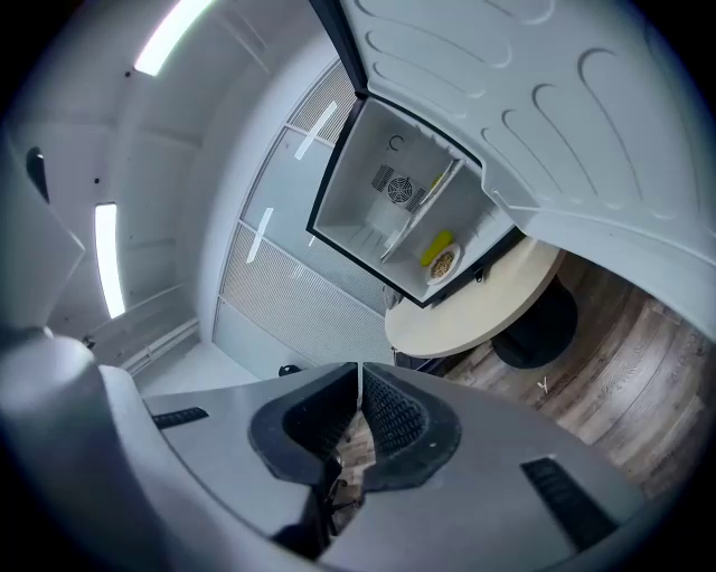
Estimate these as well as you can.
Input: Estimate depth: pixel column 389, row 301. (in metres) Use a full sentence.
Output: From the lens, pixel column 389, row 301 is about 0.85 meters away.
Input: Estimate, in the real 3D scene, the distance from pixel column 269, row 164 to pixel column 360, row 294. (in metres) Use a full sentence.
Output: Between pixel column 269, row 164 and pixel column 360, row 294, the distance is 1.58 meters.
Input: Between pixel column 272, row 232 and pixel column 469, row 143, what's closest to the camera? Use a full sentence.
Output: Of pixel column 272, row 232 and pixel column 469, row 143, the camera is closer to pixel column 469, row 143.
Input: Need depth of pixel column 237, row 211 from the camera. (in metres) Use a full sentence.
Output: Along the camera's viewing axis, pixel column 237, row 211 is 1.51 meters out.
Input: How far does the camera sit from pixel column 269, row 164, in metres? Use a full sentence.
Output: In camera coordinates, pixel column 269, row 164 has a depth of 1.34 meters.
